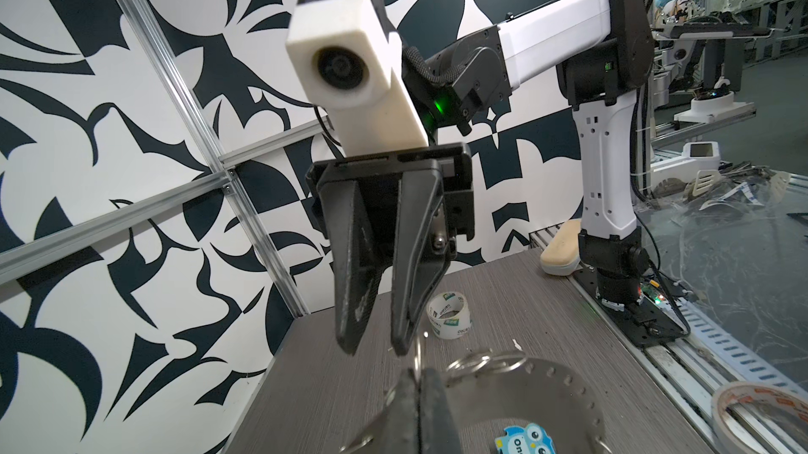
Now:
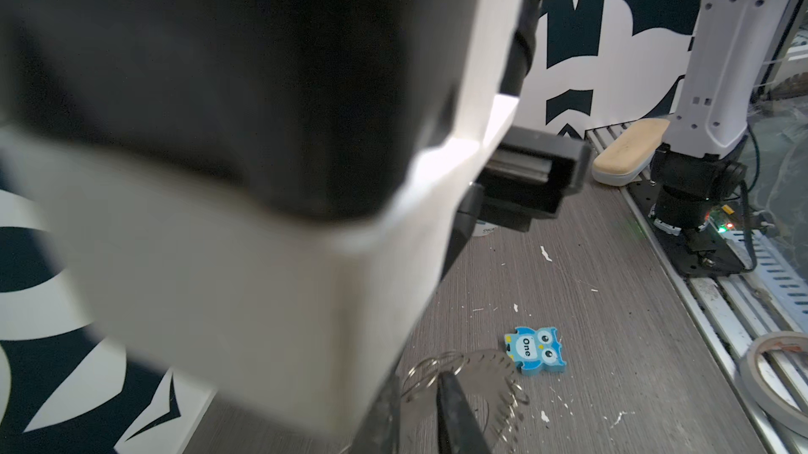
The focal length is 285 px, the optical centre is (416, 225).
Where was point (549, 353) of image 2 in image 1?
[542, 451]
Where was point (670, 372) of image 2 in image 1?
[659, 448]
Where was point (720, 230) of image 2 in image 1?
[656, 302]
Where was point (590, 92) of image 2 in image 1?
[524, 204]
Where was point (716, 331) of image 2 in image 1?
[682, 396]
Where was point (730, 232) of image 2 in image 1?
[663, 302]
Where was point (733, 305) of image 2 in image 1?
[687, 367]
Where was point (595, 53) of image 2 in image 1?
[520, 176]
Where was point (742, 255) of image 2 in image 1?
[677, 320]
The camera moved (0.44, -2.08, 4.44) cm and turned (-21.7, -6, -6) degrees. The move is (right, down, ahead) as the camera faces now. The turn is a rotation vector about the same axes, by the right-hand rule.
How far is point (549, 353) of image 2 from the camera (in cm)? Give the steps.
Match in image 1: (542, 451)
Lens distortion: small, but non-square pixels can throw off triangulation
Depth: about 36.0 cm
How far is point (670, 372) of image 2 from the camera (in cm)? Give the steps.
Match in image 1: (659, 448)
Lens distortion: small, but non-square pixels can throw off triangulation
Depth: about 32.7 cm
